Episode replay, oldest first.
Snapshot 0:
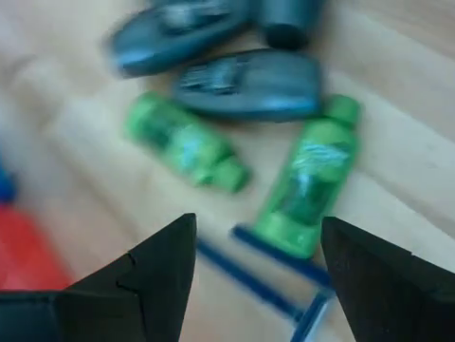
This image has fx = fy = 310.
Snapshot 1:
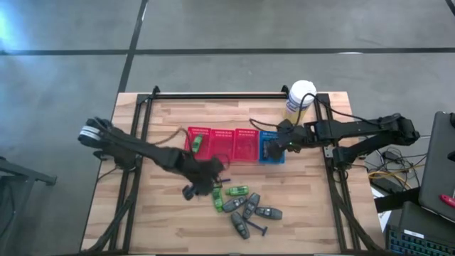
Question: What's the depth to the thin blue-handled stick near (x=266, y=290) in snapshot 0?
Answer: 194 millimetres.

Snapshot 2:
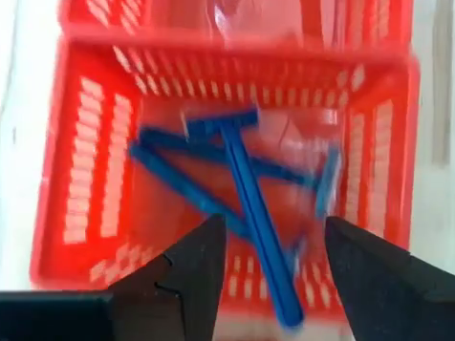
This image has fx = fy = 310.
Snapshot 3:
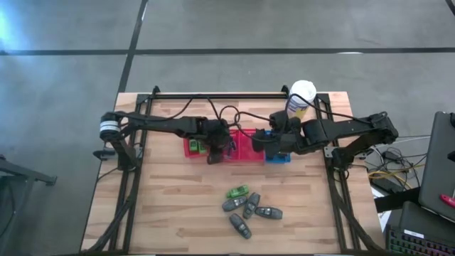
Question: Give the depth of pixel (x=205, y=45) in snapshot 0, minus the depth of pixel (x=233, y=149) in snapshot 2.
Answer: 32 millimetres.

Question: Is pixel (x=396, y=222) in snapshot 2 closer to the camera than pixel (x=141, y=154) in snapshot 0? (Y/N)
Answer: Y.

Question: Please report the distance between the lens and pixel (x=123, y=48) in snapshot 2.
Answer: 144 millimetres.

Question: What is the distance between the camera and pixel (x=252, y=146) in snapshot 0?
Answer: 207 millimetres.

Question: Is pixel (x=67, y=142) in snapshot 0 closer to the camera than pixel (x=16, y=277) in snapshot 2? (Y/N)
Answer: N.

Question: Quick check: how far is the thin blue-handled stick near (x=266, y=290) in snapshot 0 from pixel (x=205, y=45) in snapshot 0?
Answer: 163 millimetres.

